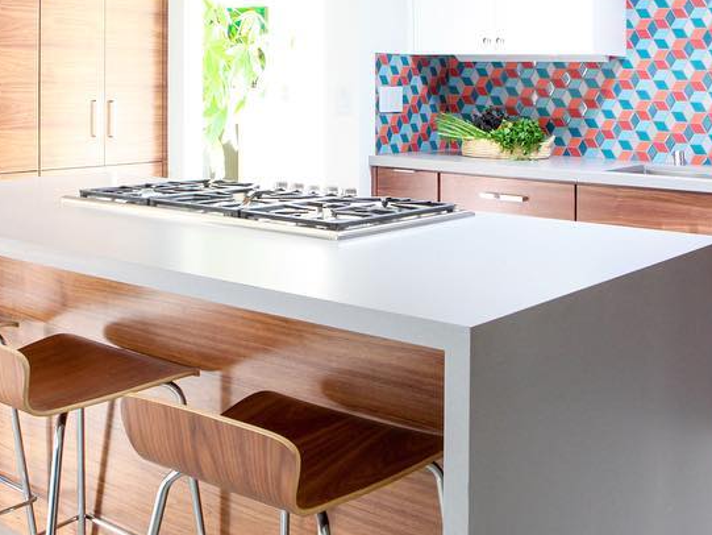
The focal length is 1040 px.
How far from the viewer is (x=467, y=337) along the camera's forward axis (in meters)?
1.42

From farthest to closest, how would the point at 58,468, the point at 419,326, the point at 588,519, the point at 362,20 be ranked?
the point at 362,20
the point at 58,468
the point at 588,519
the point at 419,326

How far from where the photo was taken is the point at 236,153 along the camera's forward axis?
21.0ft

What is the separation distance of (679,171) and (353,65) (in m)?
1.44

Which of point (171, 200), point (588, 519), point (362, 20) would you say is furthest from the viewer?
point (362, 20)

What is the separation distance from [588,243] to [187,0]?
337 centimetres

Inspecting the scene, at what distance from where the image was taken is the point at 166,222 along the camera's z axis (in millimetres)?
2435

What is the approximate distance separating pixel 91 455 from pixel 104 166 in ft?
8.10

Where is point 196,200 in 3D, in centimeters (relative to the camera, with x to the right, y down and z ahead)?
(-40, -17, 261)

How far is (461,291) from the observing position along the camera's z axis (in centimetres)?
166

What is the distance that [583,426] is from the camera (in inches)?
68.8

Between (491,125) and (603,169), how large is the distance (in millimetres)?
834

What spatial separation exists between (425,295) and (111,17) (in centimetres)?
367

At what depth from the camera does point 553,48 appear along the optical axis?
4.32m

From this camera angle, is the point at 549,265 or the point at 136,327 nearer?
the point at 549,265

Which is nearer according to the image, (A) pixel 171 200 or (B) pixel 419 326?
(B) pixel 419 326

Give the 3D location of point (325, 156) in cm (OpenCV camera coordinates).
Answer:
(-14, -50, 464)

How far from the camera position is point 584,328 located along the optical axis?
171 cm

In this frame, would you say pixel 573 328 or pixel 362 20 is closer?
pixel 573 328

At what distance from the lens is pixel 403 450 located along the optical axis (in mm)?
1822

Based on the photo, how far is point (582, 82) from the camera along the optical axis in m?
4.68

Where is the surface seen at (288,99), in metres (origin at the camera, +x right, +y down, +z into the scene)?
(-0.41, -1.03, 6.36)

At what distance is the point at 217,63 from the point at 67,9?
165cm
